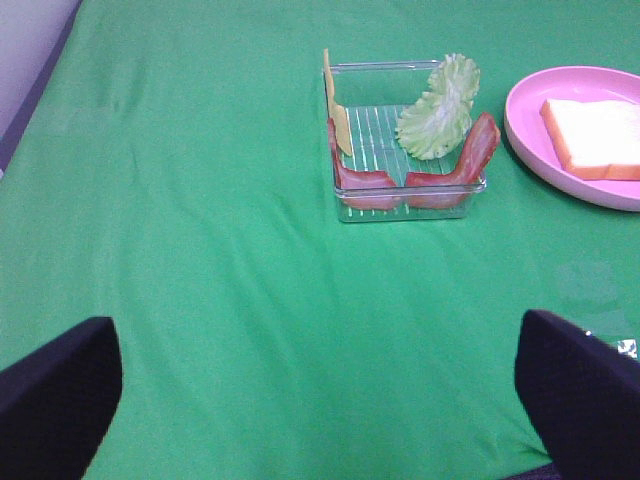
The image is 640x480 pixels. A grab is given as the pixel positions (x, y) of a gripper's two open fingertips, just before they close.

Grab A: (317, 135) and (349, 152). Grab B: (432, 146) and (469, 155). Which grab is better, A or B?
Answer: A

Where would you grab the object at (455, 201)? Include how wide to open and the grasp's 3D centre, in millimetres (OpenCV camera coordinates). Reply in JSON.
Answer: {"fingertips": [[398, 160], [411, 220]], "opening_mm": 77, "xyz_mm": [82, -28, 467]}

